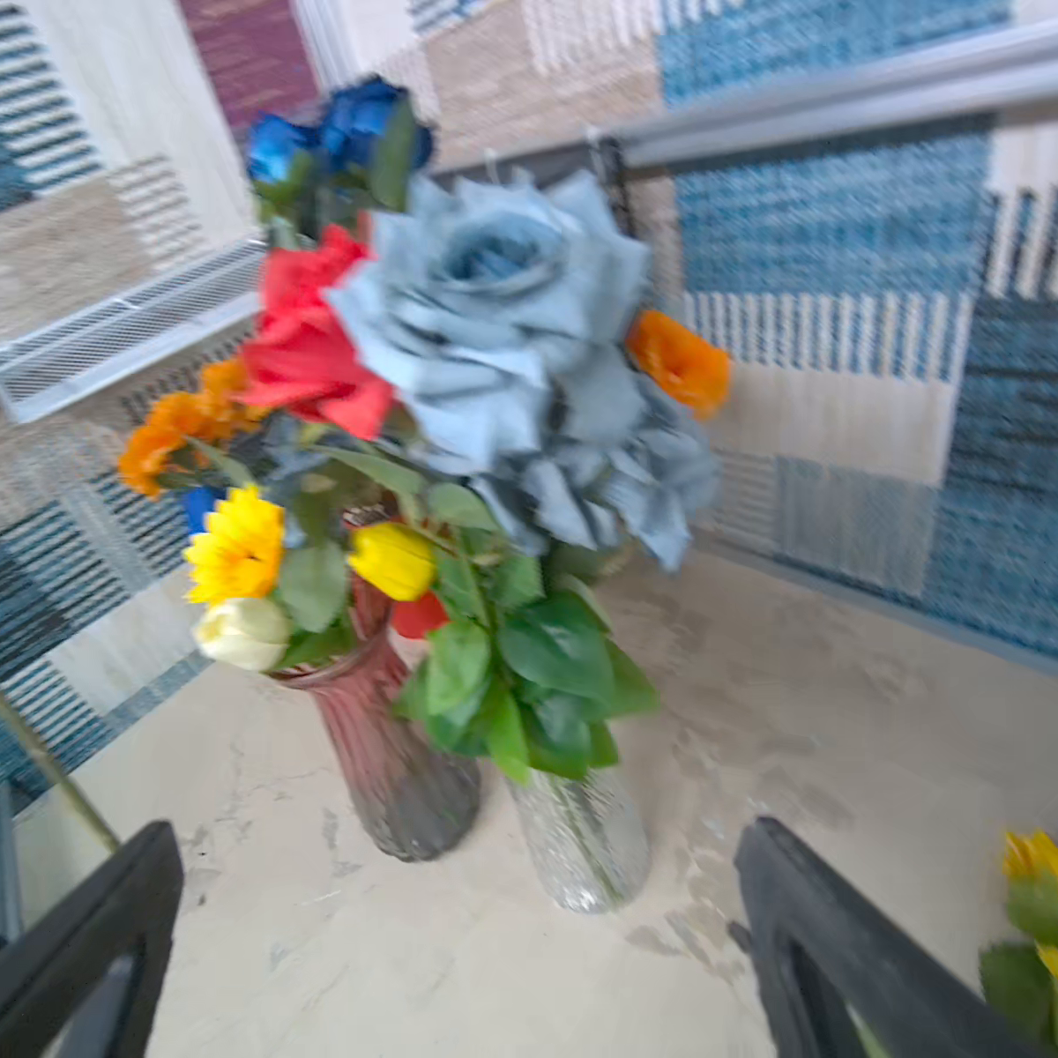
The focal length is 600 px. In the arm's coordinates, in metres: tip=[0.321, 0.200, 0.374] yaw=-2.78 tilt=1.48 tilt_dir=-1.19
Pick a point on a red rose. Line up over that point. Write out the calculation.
Red rose: at (308, 376)
Going straight down, the gripper lands: below the image
Offset right in the image ≈ -0.044 m
Offset up in the image ≈ 0.142 m
Image right, in the arm's axes = (cos(yaw), sin(yaw)) = (cos(-2.78), sin(-2.78)) = (-0.935, -0.354)
Image up, in the arm's axes = (-sin(yaw), cos(yaw)) = (0.354, -0.935)
Move = offset right × image right + offset up × image up = -0.044 × (-0.935, -0.354) + 0.142 × (0.354, -0.935) = (0.091, -0.117) m
Target = tip + move = (0.321, 0.200) + (0.091, -0.117) = (0.412, 0.083) m
Length of the move = √(0.091² + (-0.117)²) = 0.148 m
Lined up before moving (within 0.02 m)? 0.148 ≥ 0.02, so no
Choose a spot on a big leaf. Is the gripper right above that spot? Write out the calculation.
Big leaf: at (555, 651)
Going straight down, the gripper lands: below the image
Offset right in the image ≈ 0.013 m
Offset up in the image ≈ 0.150 m
Image right, in the arm's axes = (cos(yaw), sin(yaw)) = (cos(-2.78), sin(-2.78)) = (-0.935, -0.354)
Image up, in the arm's axes = (-sin(yaw), cos(yaw)) = (0.354, -0.935)
Move = offset right × image right + offset up × image up = 0.013 × (-0.935, -0.354) + 0.150 × (0.354, -0.935) = (0.041, -0.145) m
Target = tip + move = (0.321, 0.200) + (0.041, -0.145) = (0.362, 0.055) m
Length of the move = √(0.041² + (-0.145)²) = 0.151 m
Lined up (within 0.02 m)? 0.151 ≥ 0.02, so no
